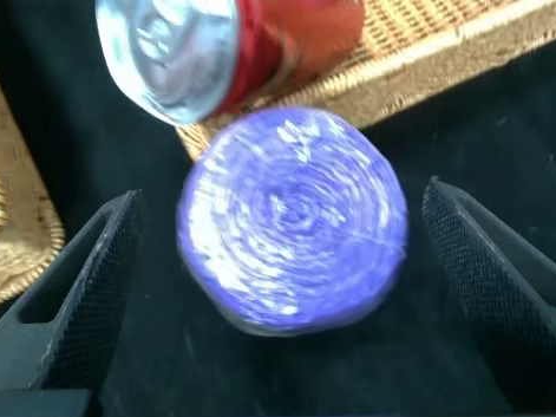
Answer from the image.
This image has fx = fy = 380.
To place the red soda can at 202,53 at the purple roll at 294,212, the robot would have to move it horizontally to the right in the image.
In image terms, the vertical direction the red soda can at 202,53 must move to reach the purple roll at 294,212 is down.
